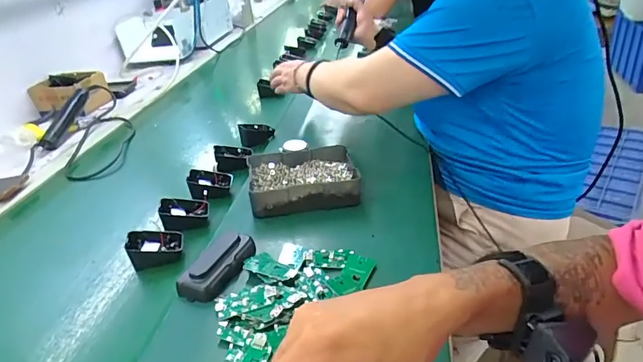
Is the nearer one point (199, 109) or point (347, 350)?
point (347, 350)

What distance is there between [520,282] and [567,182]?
48.2 centimetres

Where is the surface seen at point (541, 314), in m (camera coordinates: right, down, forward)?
(0.156, 0.096, 0.311)

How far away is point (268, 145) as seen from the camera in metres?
0.879

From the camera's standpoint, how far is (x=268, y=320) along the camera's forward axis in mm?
428

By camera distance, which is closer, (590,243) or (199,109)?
(590,243)

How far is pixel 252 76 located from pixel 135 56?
0.751 m

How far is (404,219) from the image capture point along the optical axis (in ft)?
2.547

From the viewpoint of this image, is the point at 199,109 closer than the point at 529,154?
No

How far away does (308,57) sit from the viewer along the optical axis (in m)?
1.463

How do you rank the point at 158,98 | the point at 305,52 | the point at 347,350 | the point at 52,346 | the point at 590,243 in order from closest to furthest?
the point at 347,350 < the point at 590,243 < the point at 52,346 < the point at 158,98 < the point at 305,52

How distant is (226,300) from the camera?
45.2cm

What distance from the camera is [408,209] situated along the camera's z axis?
0.775 m

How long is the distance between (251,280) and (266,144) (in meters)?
0.428

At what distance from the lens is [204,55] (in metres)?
1.534

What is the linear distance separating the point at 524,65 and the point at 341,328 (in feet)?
1.758

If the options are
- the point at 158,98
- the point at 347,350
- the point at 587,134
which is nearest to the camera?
the point at 347,350

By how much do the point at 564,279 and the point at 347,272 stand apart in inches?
8.84

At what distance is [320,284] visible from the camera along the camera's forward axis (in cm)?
47.5

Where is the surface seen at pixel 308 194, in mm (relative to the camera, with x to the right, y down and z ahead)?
(-20, 19, 606)

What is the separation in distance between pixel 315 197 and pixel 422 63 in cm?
25.6

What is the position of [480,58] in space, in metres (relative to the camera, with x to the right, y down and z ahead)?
(0.230, -0.178, 0.628)

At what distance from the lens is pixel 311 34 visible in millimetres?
1557
